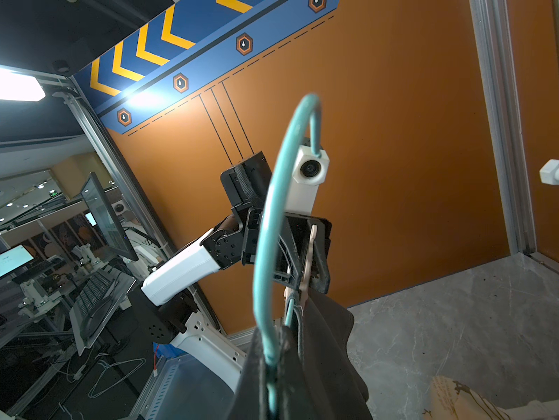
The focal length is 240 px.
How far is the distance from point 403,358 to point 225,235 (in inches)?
20.80

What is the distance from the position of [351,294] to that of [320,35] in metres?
0.718

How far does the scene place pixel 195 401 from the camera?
2.361 ft

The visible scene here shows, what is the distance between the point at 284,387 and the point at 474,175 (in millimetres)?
813

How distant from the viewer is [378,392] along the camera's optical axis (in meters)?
0.540

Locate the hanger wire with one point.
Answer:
[266, 266]

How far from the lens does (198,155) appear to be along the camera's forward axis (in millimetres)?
682

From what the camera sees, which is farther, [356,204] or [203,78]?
[356,204]

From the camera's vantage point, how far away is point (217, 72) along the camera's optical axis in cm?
60.7

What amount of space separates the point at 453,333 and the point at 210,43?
35.14 inches

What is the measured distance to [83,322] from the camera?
2.180 ft

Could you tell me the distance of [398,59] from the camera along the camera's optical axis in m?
0.579

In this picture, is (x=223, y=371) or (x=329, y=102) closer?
(x=223, y=371)

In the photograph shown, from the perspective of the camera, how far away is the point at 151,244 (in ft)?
2.473

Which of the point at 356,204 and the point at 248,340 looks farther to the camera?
the point at 248,340

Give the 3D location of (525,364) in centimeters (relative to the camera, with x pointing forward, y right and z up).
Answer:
(47.8, 47.9, -28.0)

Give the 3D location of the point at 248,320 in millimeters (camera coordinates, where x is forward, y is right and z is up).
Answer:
(882, -117, -381)

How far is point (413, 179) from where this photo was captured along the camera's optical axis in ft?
2.212
